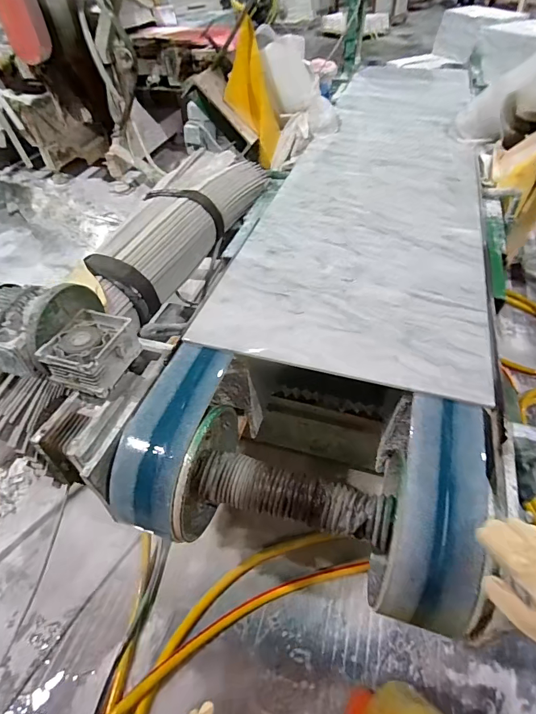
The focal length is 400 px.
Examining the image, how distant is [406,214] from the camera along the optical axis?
44.12 inches

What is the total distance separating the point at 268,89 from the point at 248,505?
142.8 cm

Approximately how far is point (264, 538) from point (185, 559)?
0.255 meters

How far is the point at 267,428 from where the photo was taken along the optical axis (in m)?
1.320

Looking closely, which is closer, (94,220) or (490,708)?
(490,708)

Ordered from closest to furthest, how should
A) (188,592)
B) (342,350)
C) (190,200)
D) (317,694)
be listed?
1. (342,350)
2. (317,694)
3. (188,592)
4. (190,200)

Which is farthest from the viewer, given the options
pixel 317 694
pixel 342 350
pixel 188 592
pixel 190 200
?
pixel 190 200

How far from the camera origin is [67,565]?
3.922 feet

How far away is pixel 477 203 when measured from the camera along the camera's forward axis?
1147mm

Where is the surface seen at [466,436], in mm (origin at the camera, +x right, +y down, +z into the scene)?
(325, 131, 645)

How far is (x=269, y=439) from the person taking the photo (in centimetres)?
132.7

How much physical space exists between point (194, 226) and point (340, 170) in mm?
536

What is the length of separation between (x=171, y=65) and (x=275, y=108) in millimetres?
1325

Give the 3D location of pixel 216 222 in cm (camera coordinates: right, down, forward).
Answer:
(-16.4, -42.8, 127.4)

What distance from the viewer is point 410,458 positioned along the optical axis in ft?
2.081

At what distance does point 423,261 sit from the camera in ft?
3.163

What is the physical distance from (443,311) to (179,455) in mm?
602

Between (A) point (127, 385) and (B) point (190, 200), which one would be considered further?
(B) point (190, 200)

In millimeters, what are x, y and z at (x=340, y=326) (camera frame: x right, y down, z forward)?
(147, -62, 808)

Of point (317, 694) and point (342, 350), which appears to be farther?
point (317, 694)

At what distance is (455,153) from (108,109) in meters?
2.038

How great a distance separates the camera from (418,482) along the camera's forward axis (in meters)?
0.604

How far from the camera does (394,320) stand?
0.820 meters
